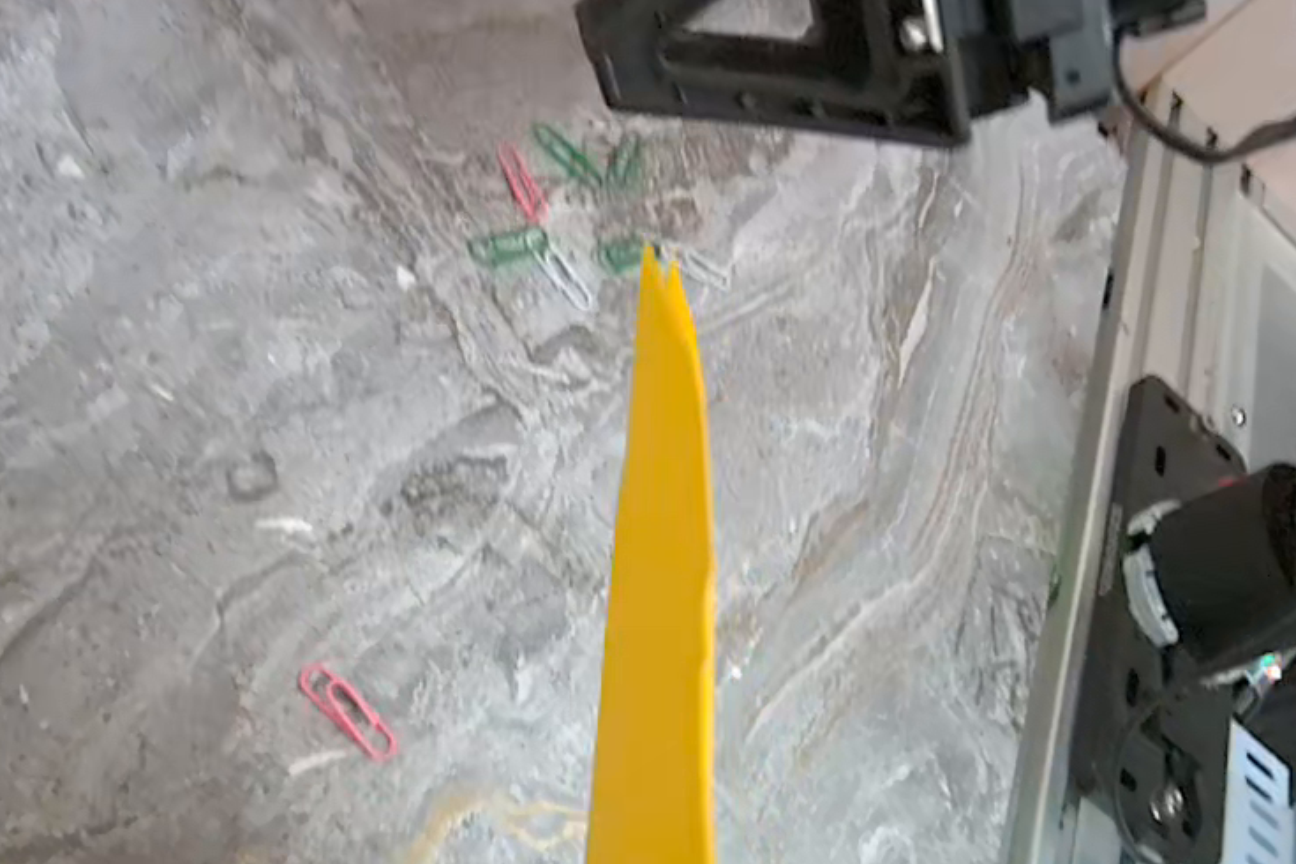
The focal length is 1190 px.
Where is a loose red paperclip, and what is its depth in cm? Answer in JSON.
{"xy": [350, 709], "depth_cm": 28.0}
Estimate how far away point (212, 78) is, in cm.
32.0
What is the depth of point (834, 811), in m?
0.346
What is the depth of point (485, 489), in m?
0.320
